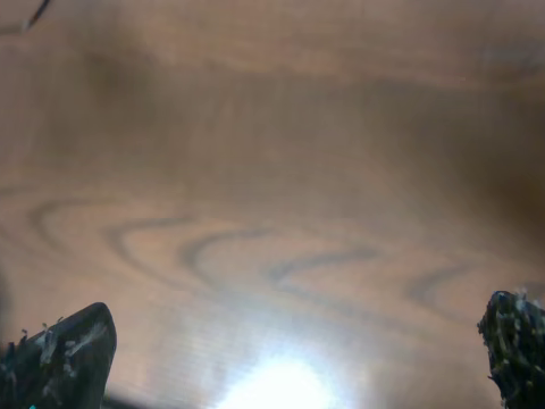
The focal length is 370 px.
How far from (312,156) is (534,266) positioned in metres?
0.235

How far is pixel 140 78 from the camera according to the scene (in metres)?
0.463

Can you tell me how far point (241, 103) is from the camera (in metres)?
0.425

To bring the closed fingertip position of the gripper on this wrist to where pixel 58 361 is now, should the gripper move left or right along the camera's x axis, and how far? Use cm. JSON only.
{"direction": "left", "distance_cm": 4.7}

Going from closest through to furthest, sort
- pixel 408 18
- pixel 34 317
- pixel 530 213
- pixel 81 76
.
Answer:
pixel 530 213
pixel 408 18
pixel 34 317
pixel 81 76

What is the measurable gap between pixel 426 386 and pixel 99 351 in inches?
12.75

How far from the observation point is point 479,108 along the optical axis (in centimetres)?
36.5

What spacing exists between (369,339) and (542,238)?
0.609ft

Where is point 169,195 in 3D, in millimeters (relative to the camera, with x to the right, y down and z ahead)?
(-115, -10, 421)

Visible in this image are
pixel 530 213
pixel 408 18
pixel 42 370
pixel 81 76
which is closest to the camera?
pixel 42 370

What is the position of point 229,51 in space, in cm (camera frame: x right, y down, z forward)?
(-5.1, -18.3, 44.3)

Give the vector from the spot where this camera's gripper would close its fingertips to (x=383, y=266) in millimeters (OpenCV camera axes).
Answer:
(104, 26, 260)

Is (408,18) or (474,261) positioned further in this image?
(408,18)

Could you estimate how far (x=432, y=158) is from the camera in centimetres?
36.5

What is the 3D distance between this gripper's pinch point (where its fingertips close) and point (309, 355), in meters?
0.284

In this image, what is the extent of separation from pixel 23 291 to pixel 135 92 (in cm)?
26.9

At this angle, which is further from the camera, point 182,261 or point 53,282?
point 53,282

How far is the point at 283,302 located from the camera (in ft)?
1.213

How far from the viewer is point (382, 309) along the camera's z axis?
347 millimetres

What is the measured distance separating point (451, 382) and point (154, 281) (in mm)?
309

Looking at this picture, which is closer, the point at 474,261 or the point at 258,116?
the point at 474,261

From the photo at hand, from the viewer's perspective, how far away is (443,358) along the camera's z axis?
32.7 centimetres

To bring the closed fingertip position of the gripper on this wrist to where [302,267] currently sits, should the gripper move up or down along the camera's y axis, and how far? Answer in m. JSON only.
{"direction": "down", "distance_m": 0.029}

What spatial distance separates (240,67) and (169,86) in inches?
3.54

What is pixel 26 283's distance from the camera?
439 millimetres

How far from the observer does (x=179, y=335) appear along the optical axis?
15.22 inches

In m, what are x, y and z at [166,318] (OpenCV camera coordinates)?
(-0.111, 0.120, 0.393)
